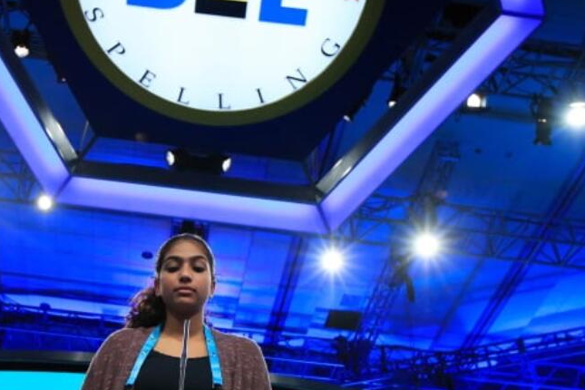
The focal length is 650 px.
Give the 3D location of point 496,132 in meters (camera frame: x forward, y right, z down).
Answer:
(8.04, 2.41, -0.74)

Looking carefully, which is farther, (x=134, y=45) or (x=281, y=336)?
(x=281, y=336)

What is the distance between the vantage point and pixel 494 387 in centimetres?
1201

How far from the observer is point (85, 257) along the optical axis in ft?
33.3

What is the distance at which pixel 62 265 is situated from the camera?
34.0 ft

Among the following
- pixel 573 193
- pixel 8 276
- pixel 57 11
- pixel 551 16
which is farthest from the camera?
pixel 8 276

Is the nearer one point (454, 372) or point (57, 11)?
point (57, 11)

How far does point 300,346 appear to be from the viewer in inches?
465

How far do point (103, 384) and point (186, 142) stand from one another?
2.01 ft

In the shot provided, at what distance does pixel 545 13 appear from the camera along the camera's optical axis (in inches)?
58.7

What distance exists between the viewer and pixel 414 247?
8.64m

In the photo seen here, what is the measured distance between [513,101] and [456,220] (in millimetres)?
2091

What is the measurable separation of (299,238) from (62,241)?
3677mm

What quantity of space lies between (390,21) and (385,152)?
0.30 meters

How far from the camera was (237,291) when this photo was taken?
10.7 meters

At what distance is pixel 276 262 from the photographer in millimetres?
9966

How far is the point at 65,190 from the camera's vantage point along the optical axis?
1.60 meters

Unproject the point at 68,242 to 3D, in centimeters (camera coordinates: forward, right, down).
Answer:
(980, -347, 74)

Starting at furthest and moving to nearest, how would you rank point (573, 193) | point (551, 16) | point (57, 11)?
point (573, 193) → point (551, 16) → point (57, 11)

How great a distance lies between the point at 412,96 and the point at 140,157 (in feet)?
5.05

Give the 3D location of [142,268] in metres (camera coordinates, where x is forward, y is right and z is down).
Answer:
(10.43, -2.44, 1.20)

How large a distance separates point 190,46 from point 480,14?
0.66 m

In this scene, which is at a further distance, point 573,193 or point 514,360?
point 514,360
